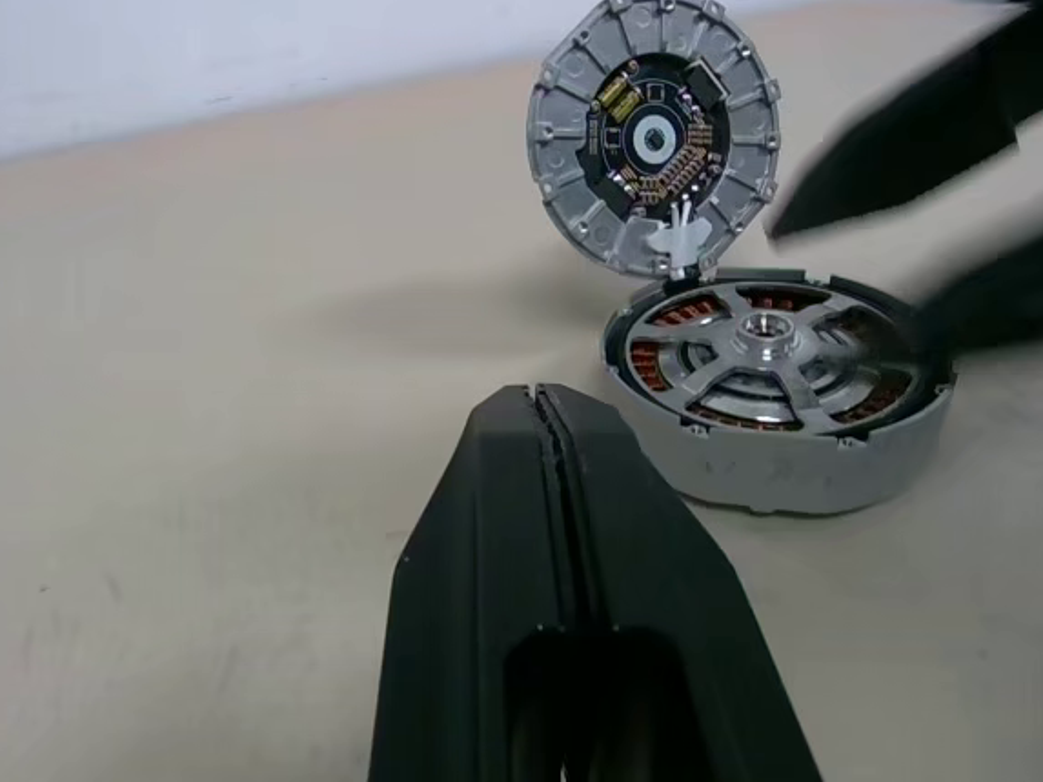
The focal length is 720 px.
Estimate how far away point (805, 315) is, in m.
0.222
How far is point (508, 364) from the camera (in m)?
0.266
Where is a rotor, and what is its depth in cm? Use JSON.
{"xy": [763, 351], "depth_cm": 21.0}
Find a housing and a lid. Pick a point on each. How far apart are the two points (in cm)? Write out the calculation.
Housing: pixel (778, 428), depth ≈ 18.2 cm
Lid: pixel (656, 135), depth ≈ 23.4 cm
Offset in the image plane ≈ 9.3 cm
Depth offset = 23.4 - 18.2 = 5.2 cm
Distance = sqrt(offset in the image plane^2 + depth offset^2) = sqrt(9.3^2 + 5.2^2) = 10.7 cm
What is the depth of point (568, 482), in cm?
7.1
